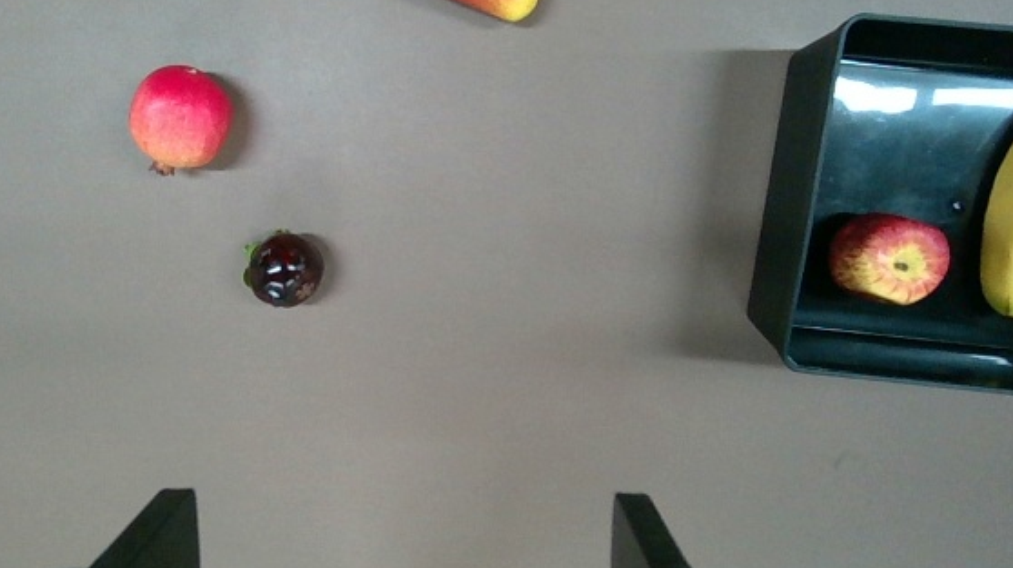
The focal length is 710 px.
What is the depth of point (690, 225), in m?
0.577
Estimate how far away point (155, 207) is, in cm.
60.3
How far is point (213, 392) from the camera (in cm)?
63.0
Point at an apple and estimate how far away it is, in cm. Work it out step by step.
Location: (888, 258)
Edges: (880, 301), (898, 217)
Span in pixels = sqrt((898 - 880)^2 + (301 - 217)^2) = 86 px
Real span ≈ 6.2 cm
Distance = focal length * real span / span in pixels = 710 * 6.2 / 86 = 51.2 cm
